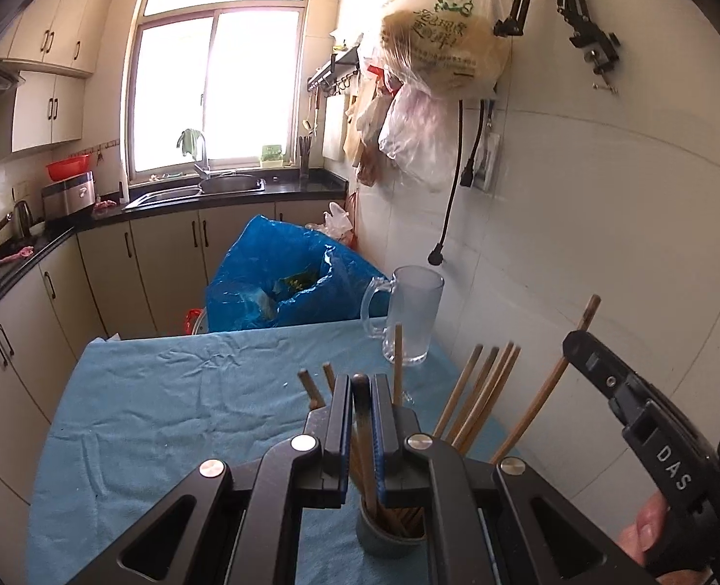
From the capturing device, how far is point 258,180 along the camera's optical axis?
1425 millimetres

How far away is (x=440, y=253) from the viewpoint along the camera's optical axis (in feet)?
2.306

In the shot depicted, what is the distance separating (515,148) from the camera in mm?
436

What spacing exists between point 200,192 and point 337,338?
4.149 ft

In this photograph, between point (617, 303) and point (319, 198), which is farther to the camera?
point (319, 198)

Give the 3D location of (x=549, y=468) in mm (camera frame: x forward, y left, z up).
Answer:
(386, -342, -311)

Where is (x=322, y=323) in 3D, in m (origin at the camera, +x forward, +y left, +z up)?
(0.634, 0.080, -0.065)

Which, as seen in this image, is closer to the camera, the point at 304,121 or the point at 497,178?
the point at 497,178

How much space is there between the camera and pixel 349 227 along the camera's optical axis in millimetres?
1203

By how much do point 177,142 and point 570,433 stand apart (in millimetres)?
1936

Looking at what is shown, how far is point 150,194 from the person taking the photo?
138.0cm

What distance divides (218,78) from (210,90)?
0.095 meters

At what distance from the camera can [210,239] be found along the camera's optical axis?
1.281 metres

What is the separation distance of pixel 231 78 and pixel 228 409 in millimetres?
1945

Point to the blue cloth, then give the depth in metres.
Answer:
[170,409], 0.346 metres

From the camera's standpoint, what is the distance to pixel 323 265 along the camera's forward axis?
691 mm

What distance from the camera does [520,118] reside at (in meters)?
0.405
